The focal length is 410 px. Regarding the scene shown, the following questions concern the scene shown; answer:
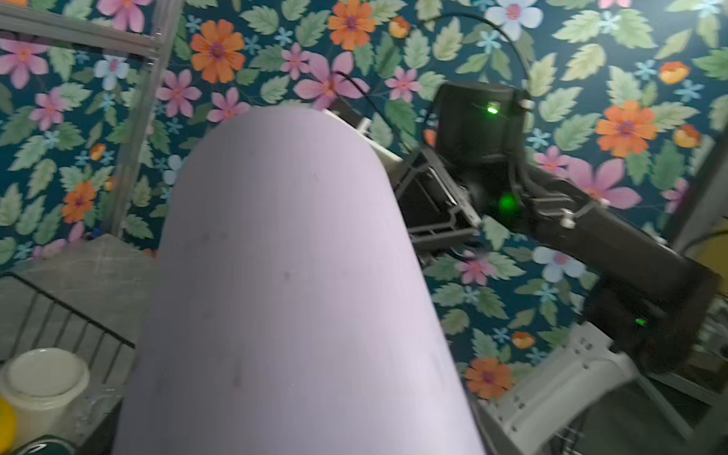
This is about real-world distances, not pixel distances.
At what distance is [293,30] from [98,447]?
793mm

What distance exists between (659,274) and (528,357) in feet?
1.516

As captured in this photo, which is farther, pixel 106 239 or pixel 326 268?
pixel 106 239

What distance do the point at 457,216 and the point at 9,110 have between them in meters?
0.648

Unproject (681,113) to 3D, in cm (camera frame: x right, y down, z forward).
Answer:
(51.8, -18.3, 75.1)

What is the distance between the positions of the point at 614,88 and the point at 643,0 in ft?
0.439

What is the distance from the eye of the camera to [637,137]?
76.6cm

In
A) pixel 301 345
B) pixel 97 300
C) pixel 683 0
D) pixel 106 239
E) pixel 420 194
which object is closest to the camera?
pixel 301 345

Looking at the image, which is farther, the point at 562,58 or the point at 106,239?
the point at 106,239

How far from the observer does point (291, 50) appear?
763 mm

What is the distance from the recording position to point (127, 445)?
0.063 metres

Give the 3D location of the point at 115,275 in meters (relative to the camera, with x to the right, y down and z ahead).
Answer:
(-0.479, 0.088, 0.735)

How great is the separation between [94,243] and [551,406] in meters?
0.832

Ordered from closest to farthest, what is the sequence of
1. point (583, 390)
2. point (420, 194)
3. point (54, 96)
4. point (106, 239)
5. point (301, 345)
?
point (301, 345) < point (420, 194) < point (583, 390) < point (54, 96) < point (106, 239)

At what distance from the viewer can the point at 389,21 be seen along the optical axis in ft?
2.420

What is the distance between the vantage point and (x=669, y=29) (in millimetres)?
718

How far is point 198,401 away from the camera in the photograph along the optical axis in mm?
60

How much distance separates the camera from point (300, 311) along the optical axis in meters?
0.070

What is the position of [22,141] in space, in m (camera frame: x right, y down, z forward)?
(-0.543, -0.126, 0.566)

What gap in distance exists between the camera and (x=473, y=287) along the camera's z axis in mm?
850

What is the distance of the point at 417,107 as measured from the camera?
2.547 ft

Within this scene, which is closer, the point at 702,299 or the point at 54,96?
the point at 702,299
